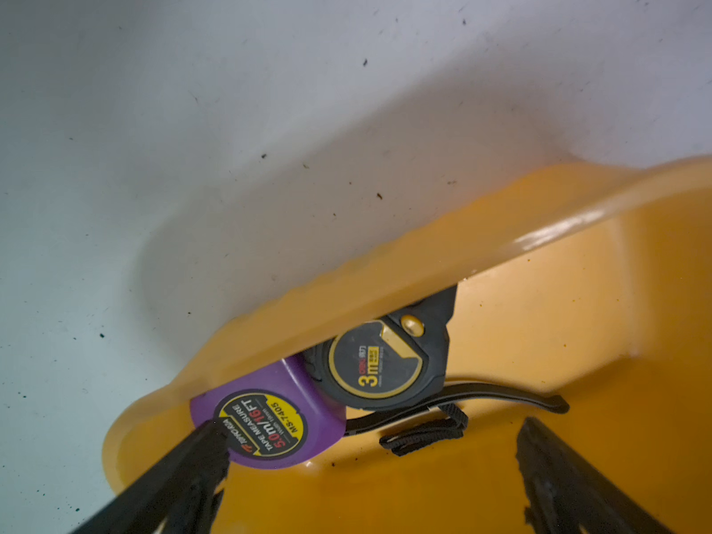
Along the camera's viewing axis, point (x=195, y=488) is 83mm out.
Of point (x=215, y=164) and point (x=483, y=59), the more remote from the camera is point (x=215, y=164).
In this image, the depth of point (x=326, y=342) is roughly 119mm.
Point (x=195, y=488) and point (x=698, y=388) are 198mm apart.
Between point (x=483, y=59) and point (x=256, y=383), the distance is 151mm.
Looking through the camera, point (x=256, y=383) is about 135mm away.
Point (x=70, y=68) lies at roughly 119mm from the camera.
Point (x=698, y=388) lies at roughly 124mm from the camera.
